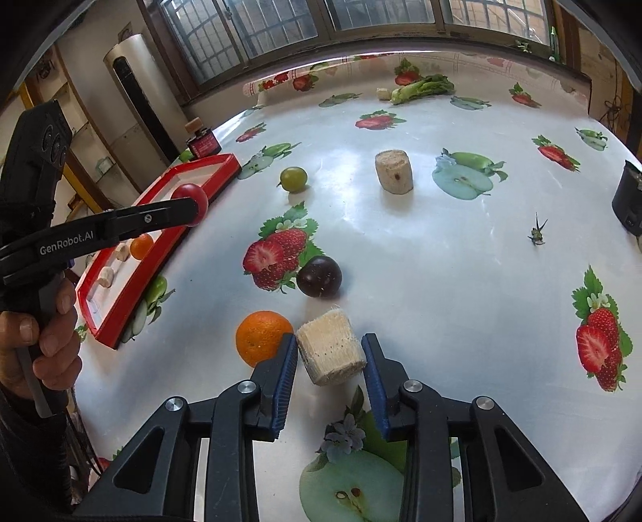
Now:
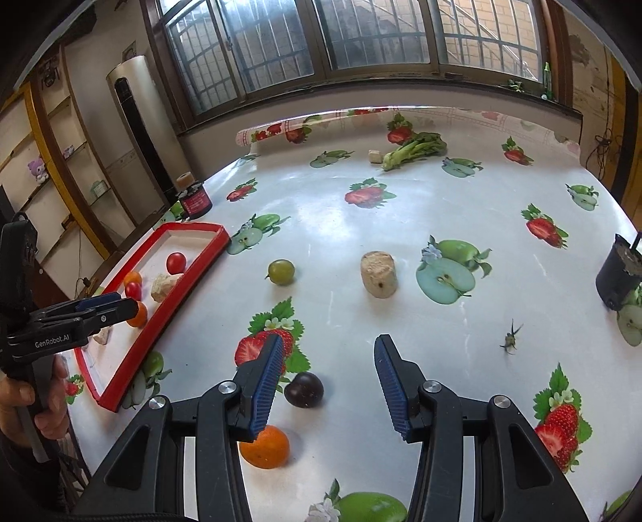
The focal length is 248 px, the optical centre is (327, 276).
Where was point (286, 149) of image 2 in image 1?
[294, 97]
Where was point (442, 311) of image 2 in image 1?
[463, 205]
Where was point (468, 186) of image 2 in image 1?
[477, 116]
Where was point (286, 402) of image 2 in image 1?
[299, 294]
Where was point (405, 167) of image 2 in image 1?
[414, 102]
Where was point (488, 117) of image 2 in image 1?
[493, 63]
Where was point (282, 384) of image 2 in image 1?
[294, 278]
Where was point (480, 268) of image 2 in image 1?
[496, 174]
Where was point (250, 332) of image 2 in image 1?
[260, 237]
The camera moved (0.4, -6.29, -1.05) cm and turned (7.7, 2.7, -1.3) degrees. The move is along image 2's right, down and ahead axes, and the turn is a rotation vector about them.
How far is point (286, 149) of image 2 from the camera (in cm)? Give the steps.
Same point in image 1: (294, 97)
Lens distortion: too large to triangulate
Estimated depth ≈ 57.5 cm
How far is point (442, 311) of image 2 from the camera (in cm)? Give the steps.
Same point in image 1: (463, 205)
Lens distortion: too large to triangulate
Estimated depth ≈ 19.9 cm
